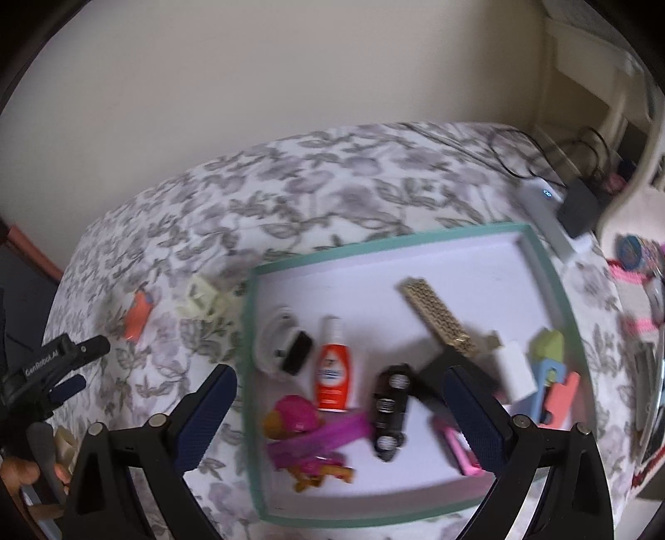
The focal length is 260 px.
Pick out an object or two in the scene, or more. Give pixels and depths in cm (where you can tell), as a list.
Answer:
- tray (457,234): 22.2 cm
- purple lighter (328,435): 15.9 cm
- orange-blue toy (555,388)
- black charger (580,207)
- gold lighter (438,317): 19.7 cm
- red glue bottle (334,371): 18.9 cm

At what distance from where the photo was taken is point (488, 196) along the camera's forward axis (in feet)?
0.87

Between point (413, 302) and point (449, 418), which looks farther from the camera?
point (413, 302)

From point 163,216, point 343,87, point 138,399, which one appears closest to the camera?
point 138,399

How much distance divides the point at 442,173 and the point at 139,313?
45.2 cm

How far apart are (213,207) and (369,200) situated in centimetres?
24.5

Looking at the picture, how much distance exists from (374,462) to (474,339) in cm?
13.3

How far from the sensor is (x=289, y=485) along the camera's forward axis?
0.17 meters

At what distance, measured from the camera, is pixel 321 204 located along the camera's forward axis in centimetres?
30.5

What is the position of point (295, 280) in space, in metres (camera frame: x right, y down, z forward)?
(-0.043, -0.012, 0.258)

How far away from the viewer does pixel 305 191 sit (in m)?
0.32

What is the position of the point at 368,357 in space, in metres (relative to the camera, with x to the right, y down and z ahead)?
(0.027, 0.054, 0.211)

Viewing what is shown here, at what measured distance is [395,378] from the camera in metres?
0.17

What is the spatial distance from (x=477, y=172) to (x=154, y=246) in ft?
1.71

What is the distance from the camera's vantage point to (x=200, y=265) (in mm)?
303

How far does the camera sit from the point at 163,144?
1.335ft

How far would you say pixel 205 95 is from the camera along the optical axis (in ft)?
1.09

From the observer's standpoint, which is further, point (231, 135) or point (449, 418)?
point (231, 135)
